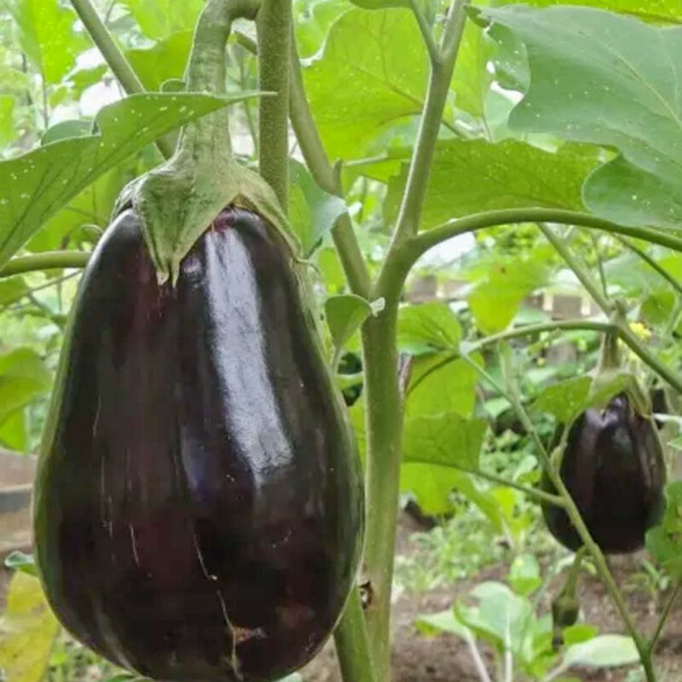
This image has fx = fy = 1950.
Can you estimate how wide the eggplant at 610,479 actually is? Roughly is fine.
0.1 metres.

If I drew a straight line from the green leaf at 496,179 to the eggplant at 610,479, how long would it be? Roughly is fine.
0.4 metres.

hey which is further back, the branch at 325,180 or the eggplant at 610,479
The eggplant.

